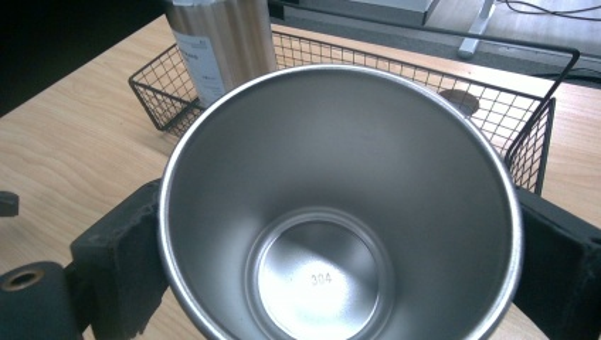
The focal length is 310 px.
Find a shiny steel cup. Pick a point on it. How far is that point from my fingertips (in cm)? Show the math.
Where the fingertips would meet: pixel (324, 187), depth ≈ 11.2 cm
Shiny steel cup: pixel (333, 213), depth ≈ 11.7 cm
Forward = object depth − fingertip depth = 11.7 − 11.2 = 0.5 cm
Right of the fingertips ≈ 0.4 cm
Down from the fingertips ≈ 1.0 cm
Straight-line distance = √(forward² + right² + down²) = √(0.5² + 0.4² + 1.0²) = 1.2 cm
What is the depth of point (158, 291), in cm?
7.1
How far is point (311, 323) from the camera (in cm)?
9.8
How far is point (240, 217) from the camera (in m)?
0.10
